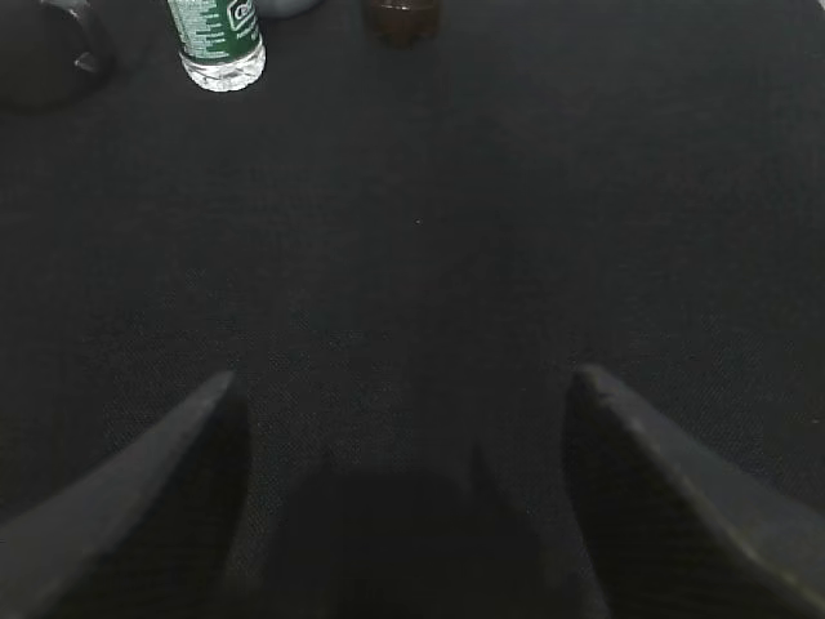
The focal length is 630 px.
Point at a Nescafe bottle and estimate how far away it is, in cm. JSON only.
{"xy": [400, 22], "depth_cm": 41.2}
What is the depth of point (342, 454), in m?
0.250
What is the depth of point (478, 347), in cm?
27.5
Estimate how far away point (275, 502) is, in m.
0.240
